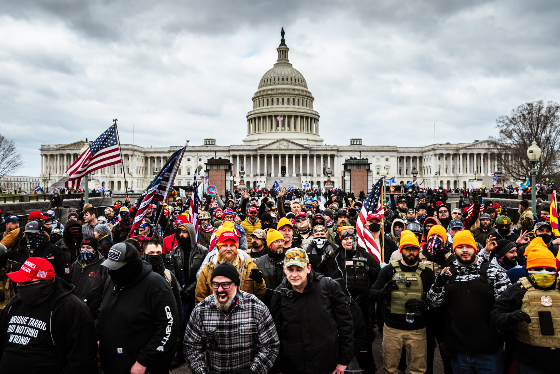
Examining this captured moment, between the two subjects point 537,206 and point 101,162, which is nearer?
point 101,162

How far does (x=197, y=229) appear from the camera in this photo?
953 centimetres

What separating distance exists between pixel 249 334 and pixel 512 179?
9124 cm

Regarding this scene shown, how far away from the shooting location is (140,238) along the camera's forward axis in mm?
7167

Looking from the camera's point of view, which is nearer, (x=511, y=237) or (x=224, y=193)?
(x=511, y=237)

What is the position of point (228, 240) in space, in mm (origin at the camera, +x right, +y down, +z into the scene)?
(-652, 668, 4717)

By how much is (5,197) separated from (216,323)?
30.9m

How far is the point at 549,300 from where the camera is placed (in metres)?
3.65

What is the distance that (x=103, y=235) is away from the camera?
6923mm

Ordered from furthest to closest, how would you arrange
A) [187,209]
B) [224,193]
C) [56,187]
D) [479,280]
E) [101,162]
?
[56,187] > [224,193] > [187,209] > [101,162] > [479,280]

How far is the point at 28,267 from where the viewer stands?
3307 mm

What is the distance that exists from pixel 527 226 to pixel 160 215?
689cm

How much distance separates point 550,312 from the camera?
3.63 m

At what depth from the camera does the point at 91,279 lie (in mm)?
4961

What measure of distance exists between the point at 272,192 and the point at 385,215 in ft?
71.9

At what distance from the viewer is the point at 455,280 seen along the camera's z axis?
433 cm

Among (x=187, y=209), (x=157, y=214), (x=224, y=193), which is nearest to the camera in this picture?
(x=157, y=214)

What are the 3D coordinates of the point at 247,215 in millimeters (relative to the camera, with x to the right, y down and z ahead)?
(-864, 757, 9975)

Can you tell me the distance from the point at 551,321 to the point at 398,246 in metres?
4.22

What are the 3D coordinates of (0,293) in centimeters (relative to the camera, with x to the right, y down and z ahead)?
(-337, 128, 451)

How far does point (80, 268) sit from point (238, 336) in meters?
2.87

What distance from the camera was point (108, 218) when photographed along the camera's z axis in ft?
40.6

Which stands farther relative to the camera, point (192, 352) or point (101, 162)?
point (101, 162)
